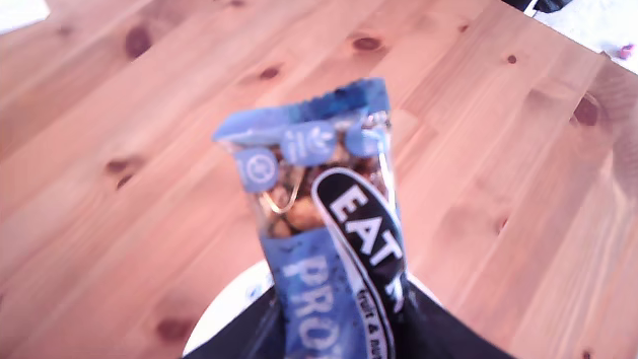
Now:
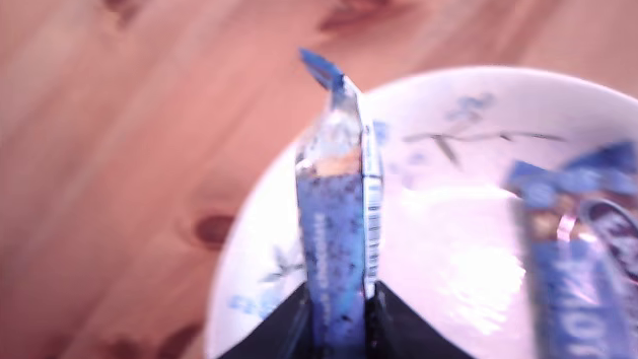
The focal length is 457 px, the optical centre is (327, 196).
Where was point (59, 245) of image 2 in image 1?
[55, 337]
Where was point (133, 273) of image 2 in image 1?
[110, 358]
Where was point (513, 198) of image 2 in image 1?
hidden
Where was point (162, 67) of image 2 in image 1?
[141, 219]
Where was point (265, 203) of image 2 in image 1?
[211, 317]
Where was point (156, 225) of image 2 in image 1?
[129, 326]
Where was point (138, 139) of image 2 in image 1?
[120, 266]
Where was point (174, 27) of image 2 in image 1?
[152, 193]
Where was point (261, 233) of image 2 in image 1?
[206, 335]
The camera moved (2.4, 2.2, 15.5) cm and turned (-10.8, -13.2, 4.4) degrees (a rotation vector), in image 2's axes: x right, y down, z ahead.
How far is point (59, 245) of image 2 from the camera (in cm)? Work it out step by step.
In image 1: (55, 337)
Lens distortion: small
Without the rotation = (55, 337) rotated by (10.8, 13.2, -4.4) degrees = (197, 252)
Parallax in x = 197 − 59 = 138 px
Pixels from centre = 197 − 327 = -130 px
Depth = (focal length × move right − pixels from centre × move ahead) / parallax = (457 × 2.4 − (-130) × 15.5) / 138 = (1096.8 − (-2015)) / 138 = 3111.8 / 138 = 22.5 cm
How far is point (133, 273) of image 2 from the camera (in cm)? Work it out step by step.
In image 1: (110, 358)
Lens distortion: small
Without the rotation = (110, 358) rotated by (10.8, 13.2, -4.4) degrees = (243, 268)
Parallax in x = 243 − 133 = 110 px
Pixels from centre = 243 − 327 = -84 px
Depth = (focal length × move right − pixels from centre × move ahead) / parallax = (457 × 2.4 − (-84) × 15.5) / 110 = (1096.8 − (-1302)) / 110 = 2398.8 / 110 = 21.8 cm
